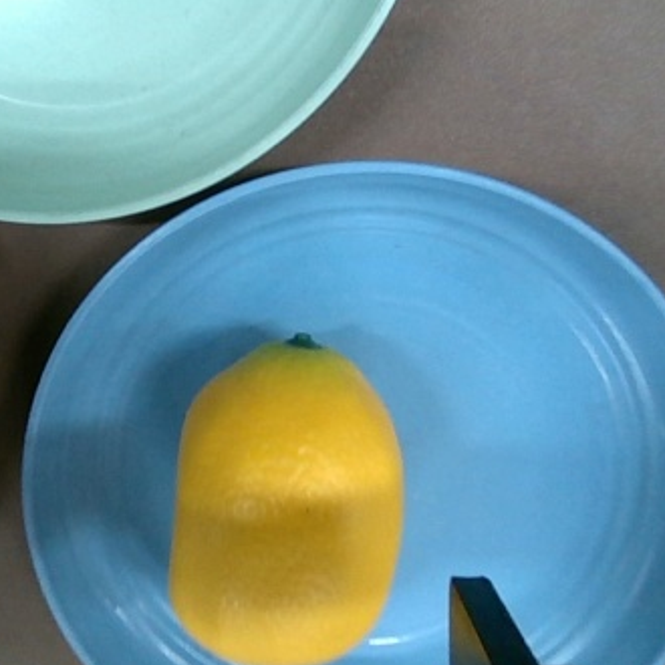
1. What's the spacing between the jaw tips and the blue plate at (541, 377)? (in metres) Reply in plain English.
About 0.11 m straight-line.
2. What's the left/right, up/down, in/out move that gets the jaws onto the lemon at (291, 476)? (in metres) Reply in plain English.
Should be 0.02 m right, 0.02 m up and 0.02 m forward.
